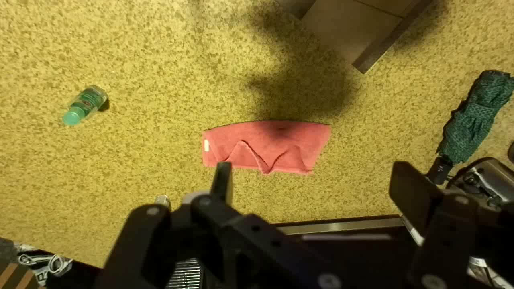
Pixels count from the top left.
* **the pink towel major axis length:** 26.1cm.
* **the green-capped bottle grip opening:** 4.3cm.
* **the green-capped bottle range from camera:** 53.0cm.
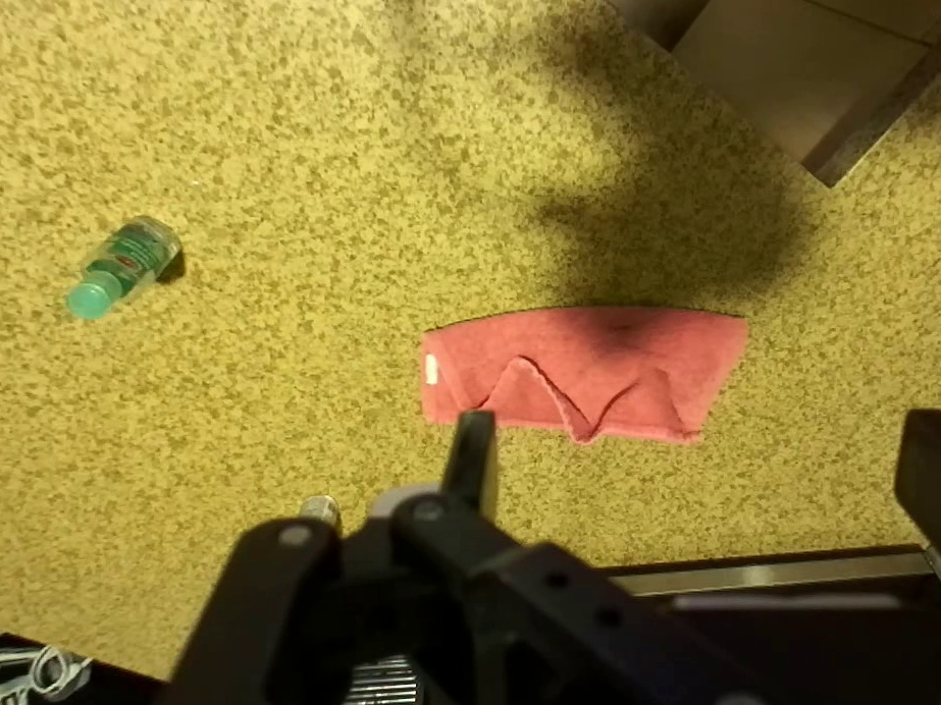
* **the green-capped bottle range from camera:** 53.0cm.
